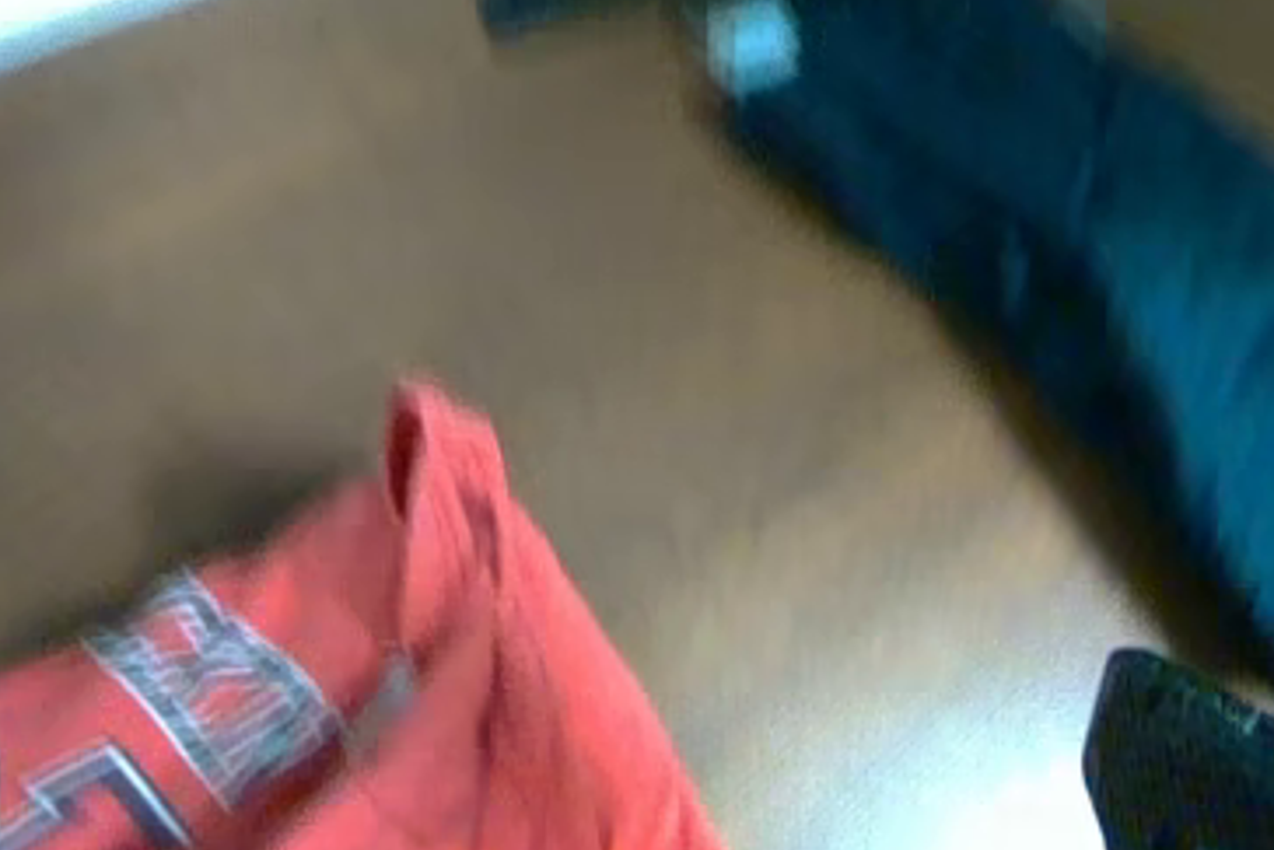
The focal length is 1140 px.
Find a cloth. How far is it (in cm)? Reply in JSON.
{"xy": [348, 753], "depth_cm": 36.2}
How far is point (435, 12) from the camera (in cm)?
65.3
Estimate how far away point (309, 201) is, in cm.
56.5
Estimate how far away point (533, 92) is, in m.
0.634
